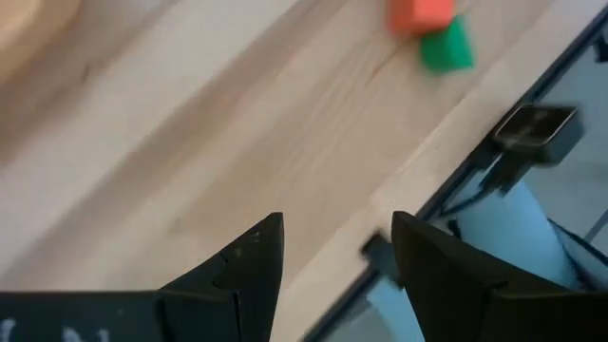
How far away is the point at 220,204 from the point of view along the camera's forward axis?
20.2 centimetres

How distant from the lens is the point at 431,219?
266 millimetres

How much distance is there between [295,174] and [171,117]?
0.087 m

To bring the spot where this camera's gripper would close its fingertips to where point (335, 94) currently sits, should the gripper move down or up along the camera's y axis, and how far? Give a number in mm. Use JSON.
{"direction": "up", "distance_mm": 75}

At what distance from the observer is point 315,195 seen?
225mm

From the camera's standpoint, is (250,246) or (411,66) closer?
(250,246)

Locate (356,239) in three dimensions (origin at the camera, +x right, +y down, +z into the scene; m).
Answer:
(0.040, 0.052, 0.243)

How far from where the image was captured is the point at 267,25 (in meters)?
0.192

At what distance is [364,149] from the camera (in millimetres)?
231

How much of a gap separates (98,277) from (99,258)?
1.2cm

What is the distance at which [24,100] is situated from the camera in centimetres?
15.8

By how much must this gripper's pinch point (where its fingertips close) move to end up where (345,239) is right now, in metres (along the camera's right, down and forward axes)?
(0.020, 0.032, 0.131)

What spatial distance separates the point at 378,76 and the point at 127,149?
0.567ft

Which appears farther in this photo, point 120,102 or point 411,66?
point 411,66

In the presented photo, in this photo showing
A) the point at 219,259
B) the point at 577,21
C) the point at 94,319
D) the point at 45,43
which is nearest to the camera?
the point at 94,319

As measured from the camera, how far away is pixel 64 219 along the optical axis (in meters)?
0.174

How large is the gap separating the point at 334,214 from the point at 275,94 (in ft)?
0.319

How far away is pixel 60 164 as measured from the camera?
0.168m

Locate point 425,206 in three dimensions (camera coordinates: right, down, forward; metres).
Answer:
(0.101, 0.028, 0.261)

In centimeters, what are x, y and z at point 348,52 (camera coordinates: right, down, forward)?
(2.9, -8.4, 21.3)

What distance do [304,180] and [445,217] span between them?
0.442ft

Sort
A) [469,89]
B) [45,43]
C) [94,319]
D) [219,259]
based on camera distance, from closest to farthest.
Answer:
[94,319], [219,259], [45,43], [469,89]

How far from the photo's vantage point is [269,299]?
0.274 ft

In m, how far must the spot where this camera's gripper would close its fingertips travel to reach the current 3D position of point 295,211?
0.114

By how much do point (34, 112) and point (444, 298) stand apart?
20.6 centimetres

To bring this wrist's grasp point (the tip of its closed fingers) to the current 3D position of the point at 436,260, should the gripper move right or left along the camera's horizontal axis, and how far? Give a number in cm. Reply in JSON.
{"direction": "right", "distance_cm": 2.1}

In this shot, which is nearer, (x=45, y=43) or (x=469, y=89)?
(x=45, y=43)
